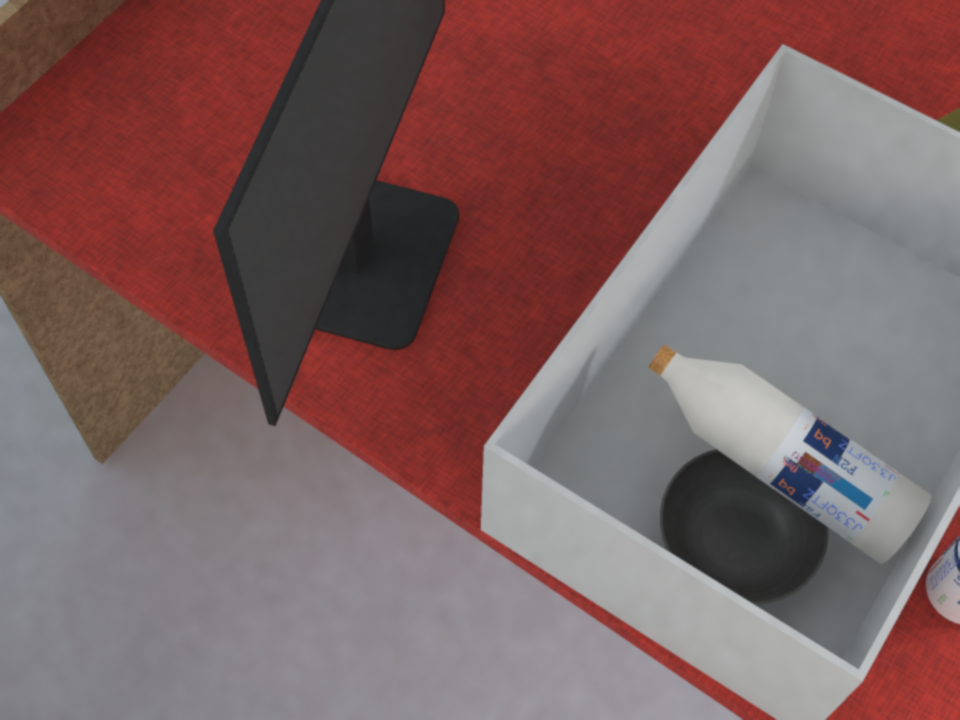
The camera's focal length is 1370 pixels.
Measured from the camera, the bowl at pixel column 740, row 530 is 149 centimeters away.
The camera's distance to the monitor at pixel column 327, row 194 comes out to 137 centimeters.
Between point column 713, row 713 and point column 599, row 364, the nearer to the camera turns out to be point column 599, row 364.
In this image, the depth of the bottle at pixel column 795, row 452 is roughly 139 centimeters.
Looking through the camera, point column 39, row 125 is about 175 centimeters away.
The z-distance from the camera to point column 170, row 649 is 235 centimeters.
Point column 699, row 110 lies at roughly 177 centimeters from the camera.
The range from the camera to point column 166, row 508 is 247 centimeters.
